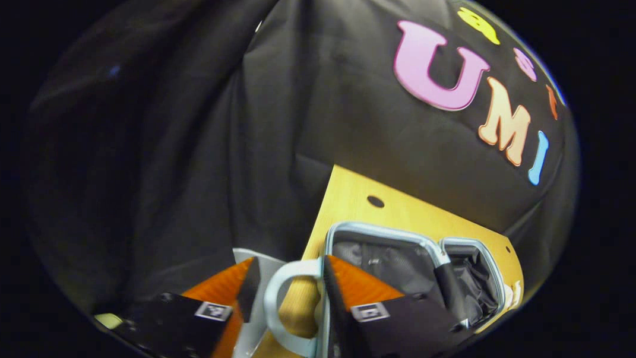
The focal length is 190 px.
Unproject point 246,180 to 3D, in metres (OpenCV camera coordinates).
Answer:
(-0.264, 0.005, 0.672)

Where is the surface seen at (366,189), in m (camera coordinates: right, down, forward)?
(0.146, 0.034, 0.560)

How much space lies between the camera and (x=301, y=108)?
1.785ft

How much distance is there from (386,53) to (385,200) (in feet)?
1.648

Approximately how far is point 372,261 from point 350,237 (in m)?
0.054

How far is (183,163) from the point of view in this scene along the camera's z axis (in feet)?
1.419

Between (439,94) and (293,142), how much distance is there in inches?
20.10

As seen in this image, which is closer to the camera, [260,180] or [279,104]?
[279,104]

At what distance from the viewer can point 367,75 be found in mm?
470

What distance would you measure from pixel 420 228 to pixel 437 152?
0.289 metres

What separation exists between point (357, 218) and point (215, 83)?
52.8 cm

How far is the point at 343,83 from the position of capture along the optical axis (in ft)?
1.625

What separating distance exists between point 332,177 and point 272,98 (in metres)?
0.327

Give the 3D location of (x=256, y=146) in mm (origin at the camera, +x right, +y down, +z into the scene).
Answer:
(-204, -122, 601)

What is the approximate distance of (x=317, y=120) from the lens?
56.4 centimetres

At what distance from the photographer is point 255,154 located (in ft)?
2.022

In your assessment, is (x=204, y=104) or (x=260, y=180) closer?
(x=204, y=104)

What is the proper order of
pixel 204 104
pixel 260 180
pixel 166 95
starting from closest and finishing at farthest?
1. pixel 166 95
2. pixel 204 104
3. pixel 260 180

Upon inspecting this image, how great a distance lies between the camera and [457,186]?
1.866 ft

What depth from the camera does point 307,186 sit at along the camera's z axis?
69.5cm

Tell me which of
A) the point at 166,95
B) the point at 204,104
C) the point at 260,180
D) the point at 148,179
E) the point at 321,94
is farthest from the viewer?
the point at 260,180

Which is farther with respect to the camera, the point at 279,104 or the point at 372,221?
the point at 279,104

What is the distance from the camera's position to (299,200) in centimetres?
73.5
